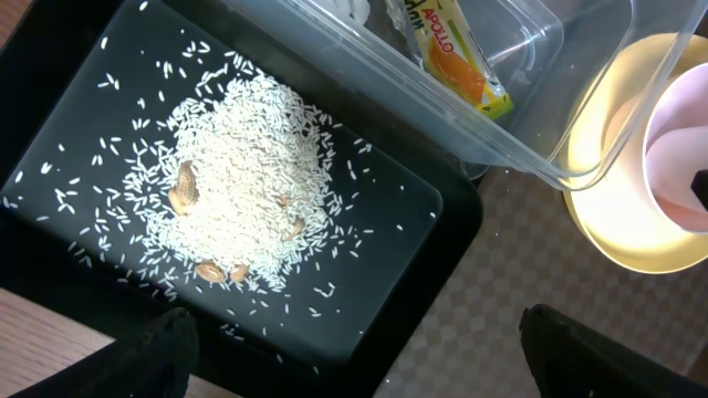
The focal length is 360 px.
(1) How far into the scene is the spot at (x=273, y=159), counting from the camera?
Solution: About 24.1 centimetres
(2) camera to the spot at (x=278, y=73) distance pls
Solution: About 23.5 centimetres
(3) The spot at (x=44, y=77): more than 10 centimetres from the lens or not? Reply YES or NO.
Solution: YES
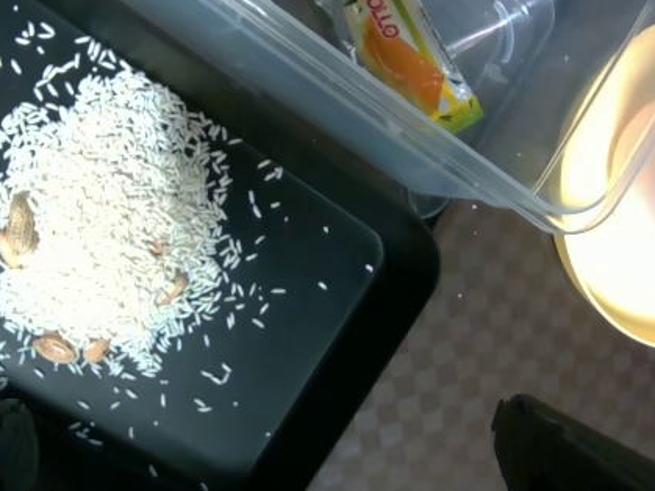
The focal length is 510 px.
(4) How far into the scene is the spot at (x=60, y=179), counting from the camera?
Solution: About 21.9 centimetres
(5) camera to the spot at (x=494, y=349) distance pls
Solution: About 30.0 centimetres
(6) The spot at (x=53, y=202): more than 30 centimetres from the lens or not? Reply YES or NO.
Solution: NO
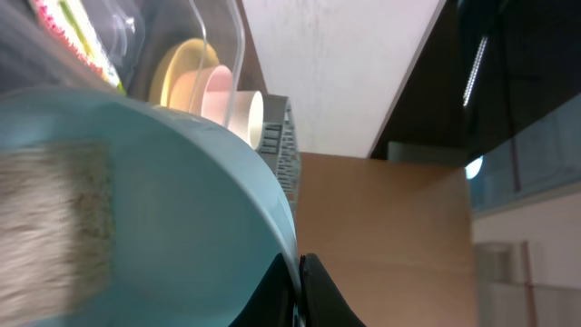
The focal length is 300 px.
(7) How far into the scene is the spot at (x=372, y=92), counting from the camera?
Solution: About 78.0 centimetres
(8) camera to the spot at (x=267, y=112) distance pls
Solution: About 57.9 centimetres
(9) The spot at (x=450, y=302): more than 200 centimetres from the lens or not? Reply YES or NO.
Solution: NO
